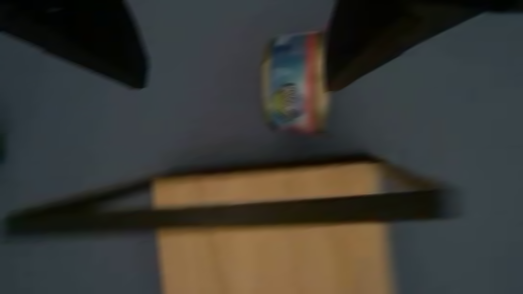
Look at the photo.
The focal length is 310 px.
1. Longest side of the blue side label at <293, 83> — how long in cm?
About 7.0 centimetres, I think.
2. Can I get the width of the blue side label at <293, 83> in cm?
Approximately 2.6 centimetres.
